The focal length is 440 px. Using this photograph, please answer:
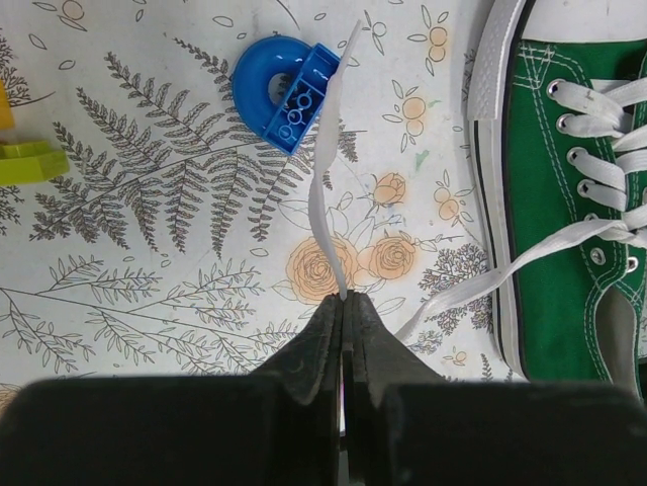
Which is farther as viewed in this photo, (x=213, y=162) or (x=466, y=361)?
(x=466, y=361)

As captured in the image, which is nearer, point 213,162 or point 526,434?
point 526,434

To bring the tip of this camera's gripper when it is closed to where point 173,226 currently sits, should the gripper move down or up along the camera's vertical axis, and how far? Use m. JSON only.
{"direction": "up", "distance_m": 0.028}

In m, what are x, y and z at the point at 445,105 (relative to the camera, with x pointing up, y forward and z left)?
(0.073, 0.228, -0.065)

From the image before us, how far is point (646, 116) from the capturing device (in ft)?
0.636

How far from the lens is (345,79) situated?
0.213 meters

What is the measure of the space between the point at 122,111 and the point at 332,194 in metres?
0.104

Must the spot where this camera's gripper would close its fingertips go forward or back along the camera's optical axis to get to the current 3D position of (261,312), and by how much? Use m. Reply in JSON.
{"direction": "forward", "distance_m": 0.093}

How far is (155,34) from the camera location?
0.192 m

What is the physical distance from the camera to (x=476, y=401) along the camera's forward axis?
31mm

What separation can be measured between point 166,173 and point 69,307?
0.082m

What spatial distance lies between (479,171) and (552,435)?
0.726 feet

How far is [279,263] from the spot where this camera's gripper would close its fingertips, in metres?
0.093

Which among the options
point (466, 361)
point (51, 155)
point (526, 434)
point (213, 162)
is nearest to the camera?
point (526, 434)

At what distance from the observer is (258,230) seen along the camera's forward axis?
22.7 cm

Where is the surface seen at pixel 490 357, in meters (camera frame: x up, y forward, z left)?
(-0.078, 0.288, -0.114)

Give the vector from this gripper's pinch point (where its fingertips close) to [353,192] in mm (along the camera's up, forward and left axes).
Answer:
(47, 83, -7)

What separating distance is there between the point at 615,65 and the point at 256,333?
0.741 feet

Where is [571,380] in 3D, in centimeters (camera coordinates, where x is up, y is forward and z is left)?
(-8.0, 24.0, -14.4)

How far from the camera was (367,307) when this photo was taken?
0.399 feet

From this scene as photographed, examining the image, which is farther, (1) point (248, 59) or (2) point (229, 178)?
(2) point (229, 178)

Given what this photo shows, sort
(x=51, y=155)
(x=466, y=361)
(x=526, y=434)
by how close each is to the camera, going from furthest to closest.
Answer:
(x=466, y=361) > (x=51, y=155) > (x=526, y=434)

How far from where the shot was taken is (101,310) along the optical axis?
0.223m

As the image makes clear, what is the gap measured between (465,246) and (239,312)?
0.137 metres

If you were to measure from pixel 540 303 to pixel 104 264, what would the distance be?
0.231 meters

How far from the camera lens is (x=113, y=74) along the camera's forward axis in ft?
0.635

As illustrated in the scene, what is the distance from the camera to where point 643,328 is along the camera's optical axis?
1.026ft
